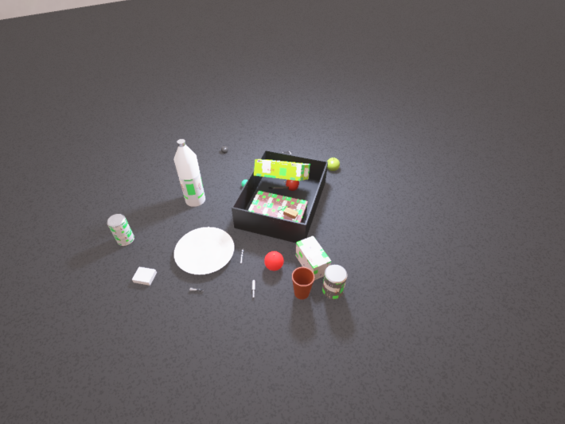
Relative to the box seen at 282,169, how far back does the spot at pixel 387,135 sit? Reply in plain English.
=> The distance from the camera to the spot at pixel 387,135 exceeds that to the box seen at 282,169 by 0.51 m.
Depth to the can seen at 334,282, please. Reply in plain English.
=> The can seen at 334,282 has a depth from the camera of 1.11 m.
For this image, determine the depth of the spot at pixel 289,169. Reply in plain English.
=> The depth of the spot at pixel 289,169 is 1.38 m.
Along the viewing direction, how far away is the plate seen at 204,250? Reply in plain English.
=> The plate seen at 204,250 appears at a camera distance of 1.33 m.
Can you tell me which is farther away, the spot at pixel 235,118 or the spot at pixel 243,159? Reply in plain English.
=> Out of the spot at pixel 235,118 and the spot at pixel 243,159, the one further from the camera is the spot at pixel 235,118.
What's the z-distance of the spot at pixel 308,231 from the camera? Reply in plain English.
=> The z-distance from the camera to the spot at pixel 308,231 is 1.39 m.
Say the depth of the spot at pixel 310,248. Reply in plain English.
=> Looking through the camera, the spot at pixel 310,248 is about 1.24 m away.
